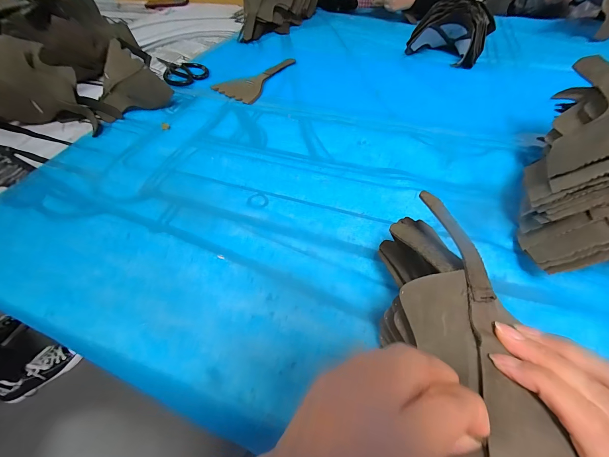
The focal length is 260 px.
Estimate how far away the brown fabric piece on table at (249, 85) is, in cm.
59.7
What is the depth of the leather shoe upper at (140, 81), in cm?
49.8
